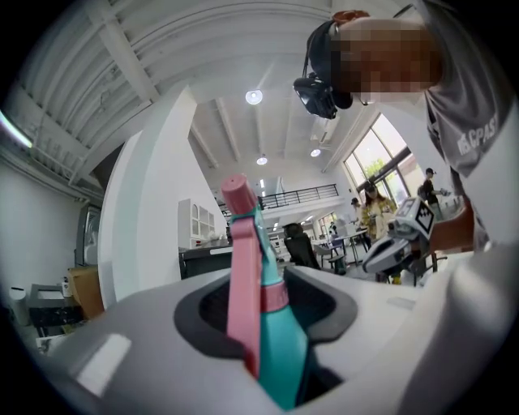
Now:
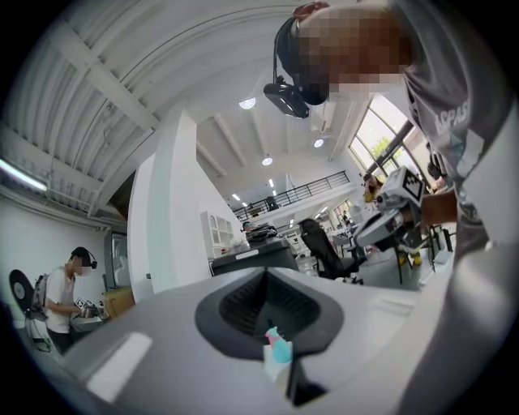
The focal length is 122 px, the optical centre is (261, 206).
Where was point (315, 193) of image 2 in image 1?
[304, 200]
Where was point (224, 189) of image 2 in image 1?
[213, 181]
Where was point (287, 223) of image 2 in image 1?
[271, 225]
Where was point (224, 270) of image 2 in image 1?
[197, 264]
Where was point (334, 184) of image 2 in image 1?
[323, 195]
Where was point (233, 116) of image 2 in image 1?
[236, 109]
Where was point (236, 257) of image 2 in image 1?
[210, 251]
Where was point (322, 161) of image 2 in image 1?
[315, 171]
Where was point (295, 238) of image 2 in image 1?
[277, 242]
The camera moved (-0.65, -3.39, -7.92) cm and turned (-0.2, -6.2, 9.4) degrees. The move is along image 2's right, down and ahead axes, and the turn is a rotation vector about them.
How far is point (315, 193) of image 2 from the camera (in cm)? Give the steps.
Same point in image 1: (304, 200)
Lens distortion: small
Corrected for the turn = (304, 200) rotated by (0.2, 6.2, -9.4) degrees = (318, 191)
Parallax in x = 318 − 315 = 3 px, too small to triangulate
Depth ≈ 661.8 cm
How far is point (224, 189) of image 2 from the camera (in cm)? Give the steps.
Same point in image 1: (213, 181)
Lens distortion: small
Corrected for the turn = (213, 181) rotated by (0.2, 6.2, -9.4) degrees = (224, 188)
Parallax in y = 188 − 189 = -1 px, too small to triangulate
Depth ≈ 748.9 cm
